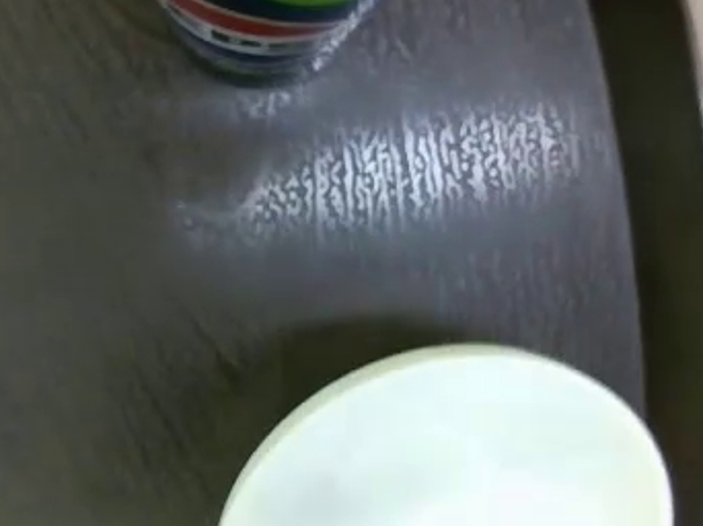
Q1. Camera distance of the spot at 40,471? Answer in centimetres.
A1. 18.5 centimetres.

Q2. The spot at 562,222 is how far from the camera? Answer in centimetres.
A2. 21.2 centimetres.

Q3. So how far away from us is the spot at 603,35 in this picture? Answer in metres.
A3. 0.210 metres.

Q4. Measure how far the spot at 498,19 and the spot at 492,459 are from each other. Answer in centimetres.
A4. 11.9 centimetres.

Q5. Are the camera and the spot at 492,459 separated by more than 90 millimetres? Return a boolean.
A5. True

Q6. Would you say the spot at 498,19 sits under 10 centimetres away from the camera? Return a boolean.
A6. False

